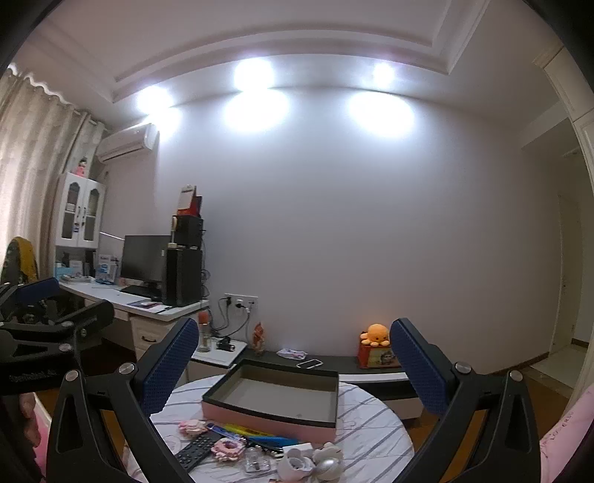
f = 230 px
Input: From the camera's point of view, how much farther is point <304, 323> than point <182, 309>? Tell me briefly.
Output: Compared with point <182, 309>, point <304, 323> is farther from the lens by 0.29 metres.
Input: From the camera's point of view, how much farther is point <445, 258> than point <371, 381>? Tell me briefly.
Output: Compared with point <371, 381>, point <445, 258> is farther from the lens by 0.34 metres.
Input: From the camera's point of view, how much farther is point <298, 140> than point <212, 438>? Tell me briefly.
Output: Compared with point <212, 438>, point <298, 140> is farther from the lens by 1.28 metres.
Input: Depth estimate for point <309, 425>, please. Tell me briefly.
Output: The estimated depth of point <309, 425> from the camera is 0.33 metres.
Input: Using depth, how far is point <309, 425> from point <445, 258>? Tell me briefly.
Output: The vector from point <309, 425> to point <445, 258> has a length of 1.57 metres.
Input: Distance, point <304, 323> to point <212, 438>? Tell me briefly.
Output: Between point <304, 323> and point <212, 438>, the distance is 1.24 metres.
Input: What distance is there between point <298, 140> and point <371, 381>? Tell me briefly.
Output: Going straight from point <298, 140> to point <371, 381> covers 1.68 metres.
